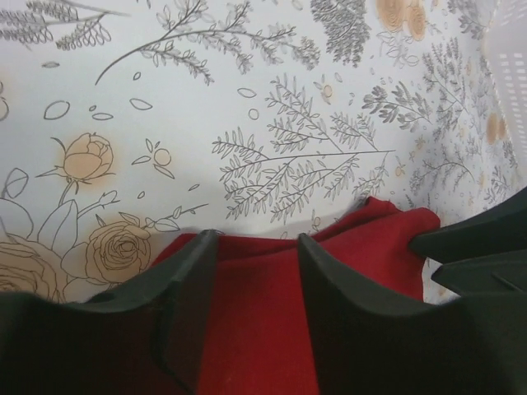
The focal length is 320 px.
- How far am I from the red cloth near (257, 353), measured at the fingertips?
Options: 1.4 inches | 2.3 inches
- 2.3 inches
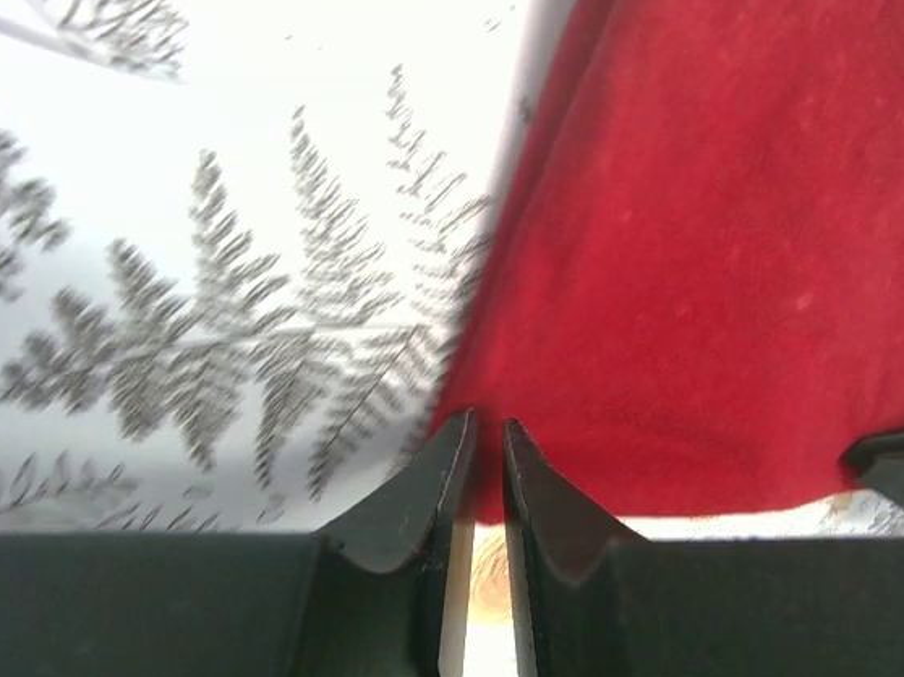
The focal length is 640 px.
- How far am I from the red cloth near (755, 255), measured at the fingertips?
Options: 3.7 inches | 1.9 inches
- 3.7 inches
